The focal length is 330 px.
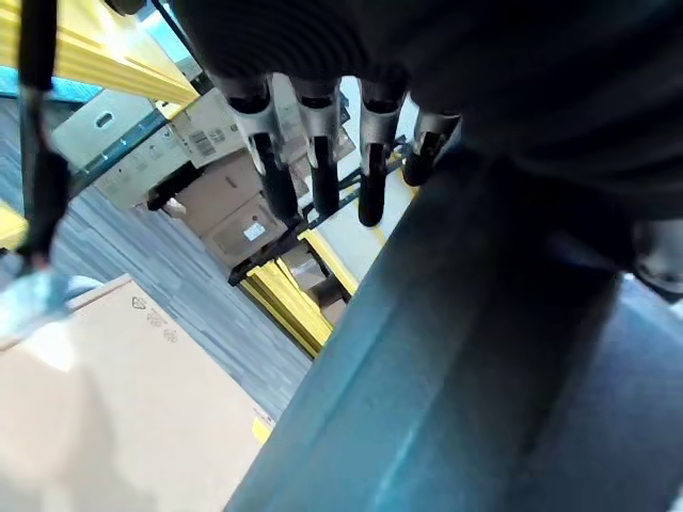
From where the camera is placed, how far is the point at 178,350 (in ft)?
1.421

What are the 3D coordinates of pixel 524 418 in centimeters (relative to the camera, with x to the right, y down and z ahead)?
(4.6, 3.8, 8.7)

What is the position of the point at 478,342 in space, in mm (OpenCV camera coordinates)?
(37, 19, 95)

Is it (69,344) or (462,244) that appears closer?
(462,244)

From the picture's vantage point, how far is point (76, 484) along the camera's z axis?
23.9cm

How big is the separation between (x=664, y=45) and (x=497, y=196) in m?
0.054

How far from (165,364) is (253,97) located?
395 mm

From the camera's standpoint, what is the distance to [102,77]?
357 millimetres

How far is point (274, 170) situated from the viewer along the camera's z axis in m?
0.125

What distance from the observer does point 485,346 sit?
9.4 centimetres

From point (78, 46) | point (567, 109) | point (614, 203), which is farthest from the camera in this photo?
point (78, 46)

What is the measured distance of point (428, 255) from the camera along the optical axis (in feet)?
0.350

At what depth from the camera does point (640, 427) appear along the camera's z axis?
0.086m

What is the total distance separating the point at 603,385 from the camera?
0.089 m

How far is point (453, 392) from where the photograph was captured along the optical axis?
0.093 metres

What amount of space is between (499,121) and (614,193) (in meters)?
0.039

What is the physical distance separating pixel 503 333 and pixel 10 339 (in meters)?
0.357

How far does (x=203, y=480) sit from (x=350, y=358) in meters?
0.330

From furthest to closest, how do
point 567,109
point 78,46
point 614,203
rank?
1. point 78,46
2. point 614,203
3. point 567,109

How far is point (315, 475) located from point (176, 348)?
396 mm

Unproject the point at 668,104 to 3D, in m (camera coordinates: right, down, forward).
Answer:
(0.054, -0.029, 0.055)

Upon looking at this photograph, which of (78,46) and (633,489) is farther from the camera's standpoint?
(78,46)

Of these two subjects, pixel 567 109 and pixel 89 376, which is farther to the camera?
pixel 89 376
